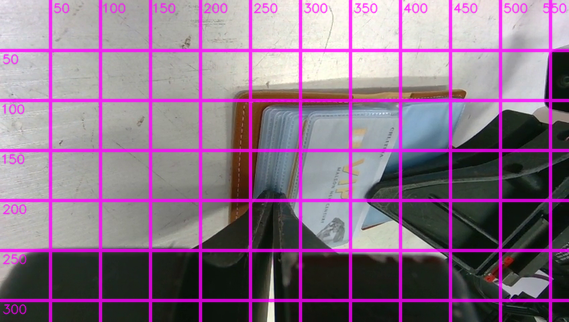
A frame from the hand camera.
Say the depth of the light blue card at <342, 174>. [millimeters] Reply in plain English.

156 mm from the camera.

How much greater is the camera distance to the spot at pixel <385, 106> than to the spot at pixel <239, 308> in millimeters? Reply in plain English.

Roughly 96 mm farther from the camera.

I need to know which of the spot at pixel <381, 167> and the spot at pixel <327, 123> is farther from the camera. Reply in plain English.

I'd go with the spot at pixel <381, 167>.

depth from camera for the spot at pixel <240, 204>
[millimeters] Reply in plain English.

Close to 152 mm.

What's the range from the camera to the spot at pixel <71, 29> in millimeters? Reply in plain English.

The camera is 87 mm from the spot at pixel <71, 29>.

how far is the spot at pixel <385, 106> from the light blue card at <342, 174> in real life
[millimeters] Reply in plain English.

It comes to 43 mm.

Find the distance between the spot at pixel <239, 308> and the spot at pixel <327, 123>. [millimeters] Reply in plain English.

94 mm or so.

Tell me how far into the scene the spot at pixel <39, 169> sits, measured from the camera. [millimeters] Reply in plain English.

Close to 100 mm.

